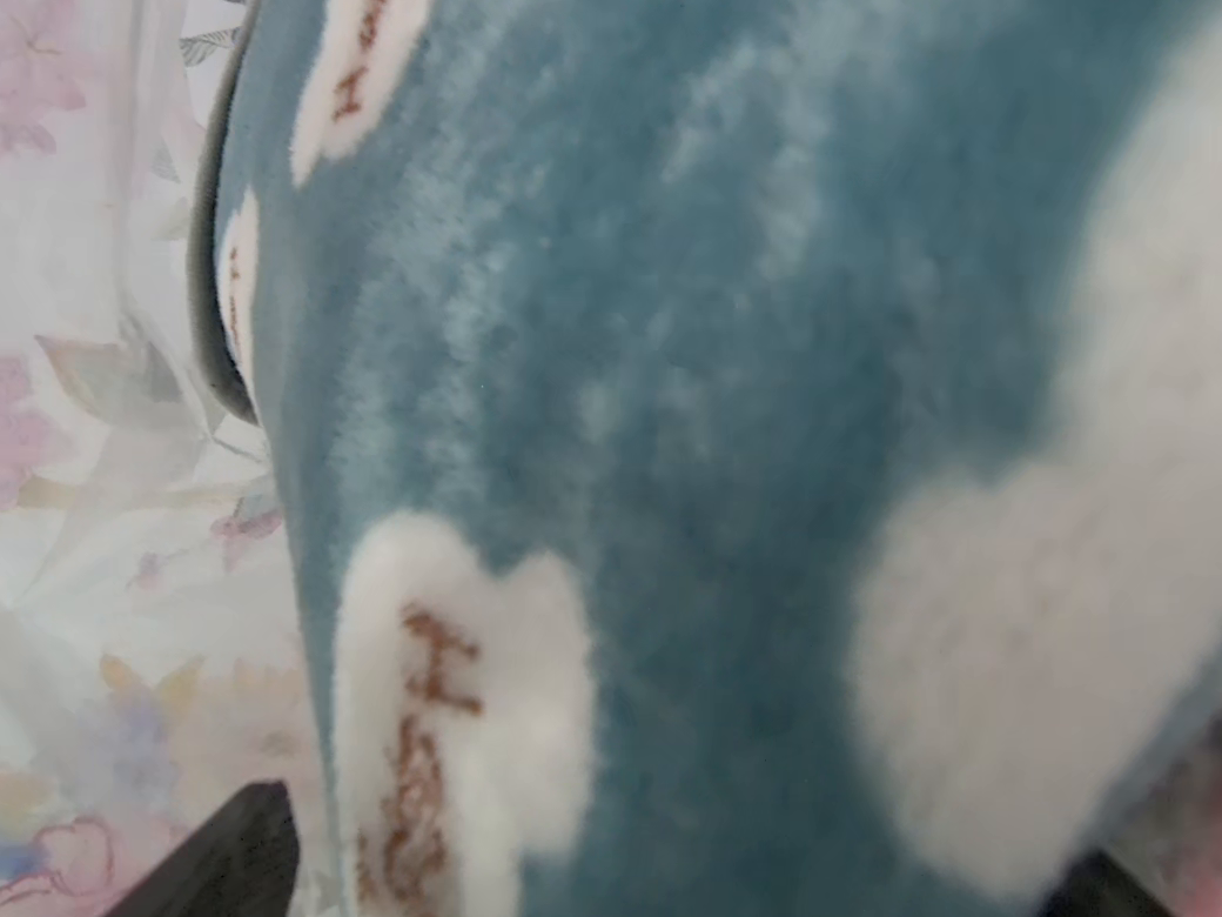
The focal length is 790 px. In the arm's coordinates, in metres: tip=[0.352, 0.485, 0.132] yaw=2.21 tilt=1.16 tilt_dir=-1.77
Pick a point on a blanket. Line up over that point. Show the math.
Blanket: pixel (752, 296)
Going straight down, the gripper lands at: (637, 837)
Offset right in the picture ≈ 0.043 m
Offset up in the picture ≈ 0.046 m
Picture right, in the arm's axes = (cos(yaw), sin(yaw)) = (cos(2.21), sin(2.21)) = (-0.597, 0.803)
Picture up, in the arm's axes = (-sin(yaw), cos(yaw)) = (-0.803, -0.597)
Move = offset right × picture right + offset up × picture up = 0.043 × (-0.597, 0.803) + 0.046 × (-0.803, -0.597) = (-0.063, 0.007) m
Goal = tip + move = (0.352, 0.485) + (-0.063, 0.007) = (0.289, 0.492) m
Length of the move = √((-0.063)² + 0.007²) = 0.063 m
Lined up to begin with (within 0.02 m)? 0.063 ≥ 0.02, so no
